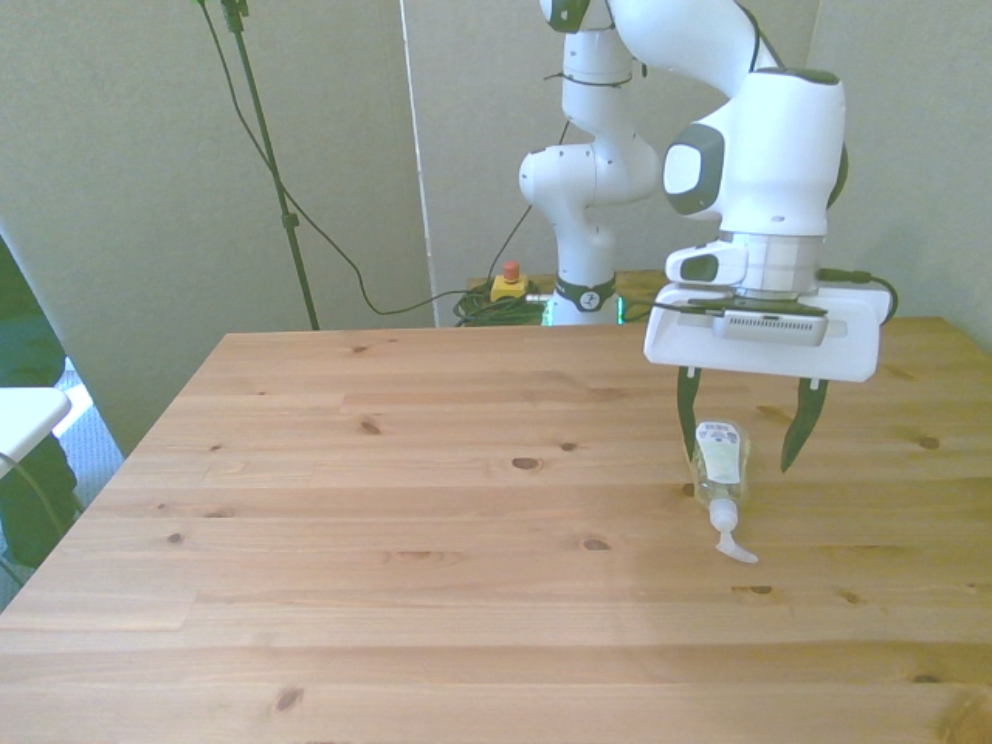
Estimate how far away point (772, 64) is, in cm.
63.2
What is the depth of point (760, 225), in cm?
49.8
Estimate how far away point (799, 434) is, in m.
0.564
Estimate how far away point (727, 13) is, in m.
0.634
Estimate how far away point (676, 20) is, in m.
0.638
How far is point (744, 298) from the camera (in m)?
0.529
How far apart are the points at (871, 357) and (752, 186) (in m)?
0.181
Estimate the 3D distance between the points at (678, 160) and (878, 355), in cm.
24.7
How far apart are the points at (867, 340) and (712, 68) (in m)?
0.351
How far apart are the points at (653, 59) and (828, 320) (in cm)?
36.1
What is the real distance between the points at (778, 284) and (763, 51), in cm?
29.8
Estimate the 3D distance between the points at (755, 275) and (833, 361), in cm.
10.9
